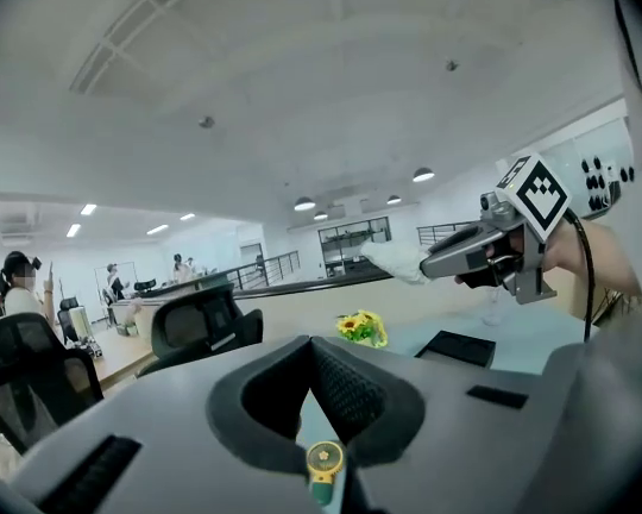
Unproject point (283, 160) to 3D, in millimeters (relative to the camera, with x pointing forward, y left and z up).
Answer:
(3710, 835, 2223)

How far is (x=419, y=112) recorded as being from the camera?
274.9 centimetres

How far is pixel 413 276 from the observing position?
213 mm

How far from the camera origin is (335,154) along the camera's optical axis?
387.9 cm

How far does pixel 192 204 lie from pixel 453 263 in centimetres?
334.2

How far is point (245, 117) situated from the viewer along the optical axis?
2305 millimetres

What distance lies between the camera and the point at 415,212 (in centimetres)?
648.5

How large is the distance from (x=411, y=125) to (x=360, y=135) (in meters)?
1.162

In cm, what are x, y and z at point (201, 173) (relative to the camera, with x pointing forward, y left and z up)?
(259.0, 210.5, 148.8)

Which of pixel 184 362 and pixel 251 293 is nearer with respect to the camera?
pixel 184 362

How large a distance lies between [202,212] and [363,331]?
3.217 meters

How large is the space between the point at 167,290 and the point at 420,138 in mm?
5908

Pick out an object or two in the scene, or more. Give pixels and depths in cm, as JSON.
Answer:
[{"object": "wad", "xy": [396, 259], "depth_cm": 21.4}]

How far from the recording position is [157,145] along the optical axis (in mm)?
1672

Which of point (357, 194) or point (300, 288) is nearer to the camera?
point (300, 288)

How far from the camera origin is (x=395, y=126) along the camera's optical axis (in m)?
3.163

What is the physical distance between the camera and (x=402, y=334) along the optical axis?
0.760m

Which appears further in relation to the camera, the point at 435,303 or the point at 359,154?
the point at 359,154
